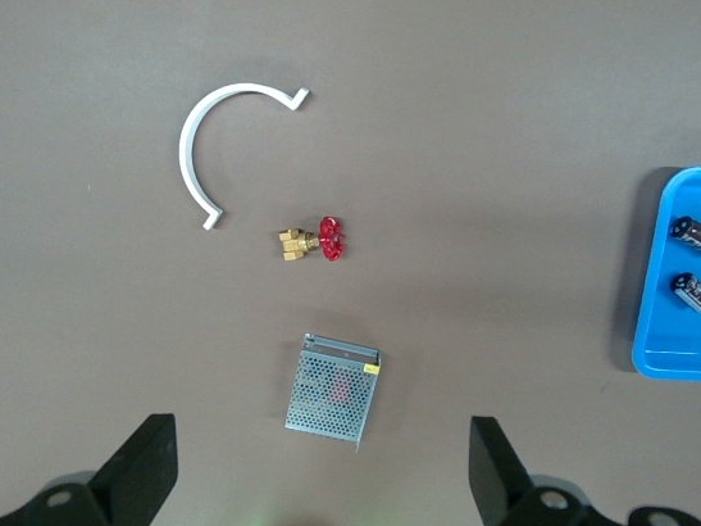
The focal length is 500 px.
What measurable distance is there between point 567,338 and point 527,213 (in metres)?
0.17

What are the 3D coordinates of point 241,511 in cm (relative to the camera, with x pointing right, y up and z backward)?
(-15.4, -35.2, -70.7)

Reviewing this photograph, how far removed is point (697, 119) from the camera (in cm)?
57.2

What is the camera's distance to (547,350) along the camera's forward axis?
0.64 m

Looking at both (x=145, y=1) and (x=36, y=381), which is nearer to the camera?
(x=145, y=1)

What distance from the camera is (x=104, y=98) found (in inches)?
22.68

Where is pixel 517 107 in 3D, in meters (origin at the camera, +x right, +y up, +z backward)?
(0.194, 0.181, -0.572)

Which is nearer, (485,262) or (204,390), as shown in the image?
(485,262)

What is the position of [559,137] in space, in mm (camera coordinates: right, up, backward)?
(247, 147, -579)

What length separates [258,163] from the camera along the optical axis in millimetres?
592

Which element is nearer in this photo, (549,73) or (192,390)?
(549,73)

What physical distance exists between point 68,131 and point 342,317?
0.40 m

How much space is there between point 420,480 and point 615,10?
2.082ft

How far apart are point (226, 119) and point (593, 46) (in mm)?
431

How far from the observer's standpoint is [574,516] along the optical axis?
3.93 inches

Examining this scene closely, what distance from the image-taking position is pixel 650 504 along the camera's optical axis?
69.6 centimetres

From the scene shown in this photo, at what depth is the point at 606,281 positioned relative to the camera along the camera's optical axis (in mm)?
621

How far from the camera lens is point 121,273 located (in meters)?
0.63

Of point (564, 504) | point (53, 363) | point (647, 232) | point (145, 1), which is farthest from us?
point (53, 363)

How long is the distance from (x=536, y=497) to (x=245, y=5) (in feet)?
1.90

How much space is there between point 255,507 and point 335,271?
364mm

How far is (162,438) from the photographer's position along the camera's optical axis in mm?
141

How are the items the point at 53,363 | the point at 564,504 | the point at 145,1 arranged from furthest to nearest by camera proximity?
the point at 53,363
the point at 145,1
the point at 564,504
